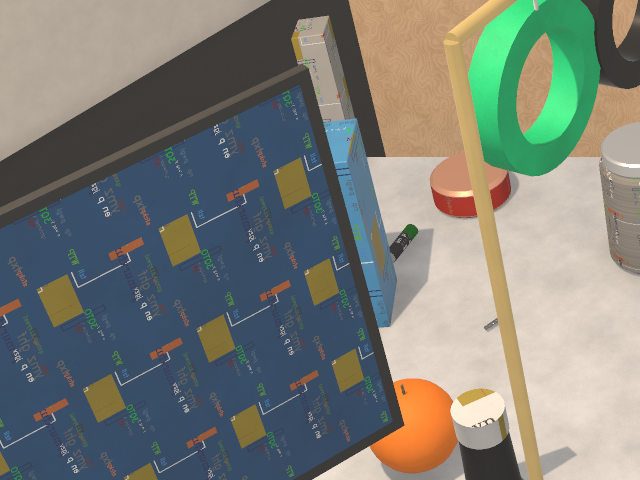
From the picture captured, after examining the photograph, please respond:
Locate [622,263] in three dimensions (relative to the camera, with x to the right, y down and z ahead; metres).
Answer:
(0.291, 0.023, 1.215)

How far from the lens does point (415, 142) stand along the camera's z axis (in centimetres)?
182.2

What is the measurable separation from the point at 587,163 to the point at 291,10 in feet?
9.36

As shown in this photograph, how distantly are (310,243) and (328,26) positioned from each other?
0.57m

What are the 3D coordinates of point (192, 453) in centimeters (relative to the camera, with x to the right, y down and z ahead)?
(-9.1, 15.2, 90.1)

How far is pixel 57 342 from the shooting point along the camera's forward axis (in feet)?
2.65

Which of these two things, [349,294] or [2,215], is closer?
[2,215]

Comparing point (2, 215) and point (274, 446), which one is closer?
point (2, 215)

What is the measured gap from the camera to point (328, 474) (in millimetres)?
1098

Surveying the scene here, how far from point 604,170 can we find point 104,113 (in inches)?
112.19

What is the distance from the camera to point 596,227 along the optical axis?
1.29 metres

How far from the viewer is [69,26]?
3766mm

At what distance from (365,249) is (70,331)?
1.410 ft

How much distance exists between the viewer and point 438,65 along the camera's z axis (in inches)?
68.01

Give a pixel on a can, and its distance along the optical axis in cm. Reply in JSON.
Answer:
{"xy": [458, 187], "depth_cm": 134.2}

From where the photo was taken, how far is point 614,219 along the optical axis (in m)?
1.19

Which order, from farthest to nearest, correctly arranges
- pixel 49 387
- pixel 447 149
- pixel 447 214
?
pixel 447 149 > pixel 447 214 > pixel 49 387

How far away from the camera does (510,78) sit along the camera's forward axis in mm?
760
